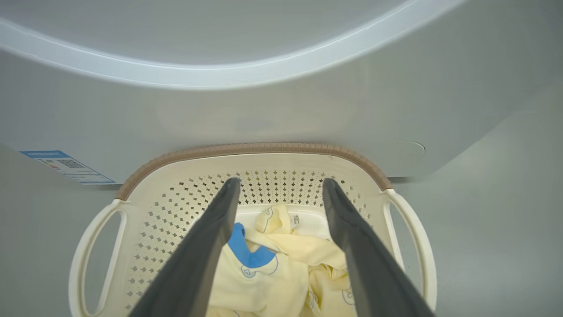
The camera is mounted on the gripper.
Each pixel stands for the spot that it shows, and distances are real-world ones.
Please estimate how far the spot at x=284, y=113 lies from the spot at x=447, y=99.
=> 15.8cm
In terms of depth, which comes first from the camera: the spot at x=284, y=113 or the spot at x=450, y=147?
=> The spot at x=284, y=113
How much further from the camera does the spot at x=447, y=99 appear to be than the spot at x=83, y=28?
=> 6.9cm
